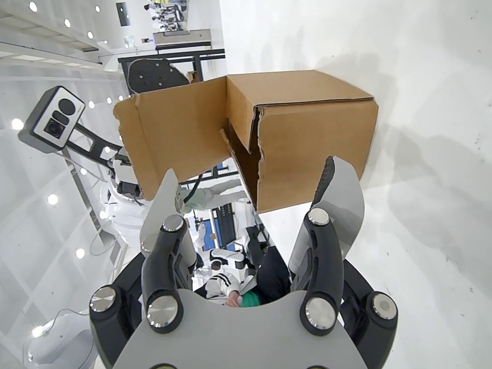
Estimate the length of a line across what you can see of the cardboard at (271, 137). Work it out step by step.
Physical size: about 17.3 cm
Edges: (133, 167), (376, 116)
Size in pixels = sqrt((376 - 133)^2 + (167 - 116)^2) = 248 px
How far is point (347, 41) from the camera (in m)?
0.156
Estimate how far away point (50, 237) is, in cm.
338.8
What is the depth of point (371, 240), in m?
0.170
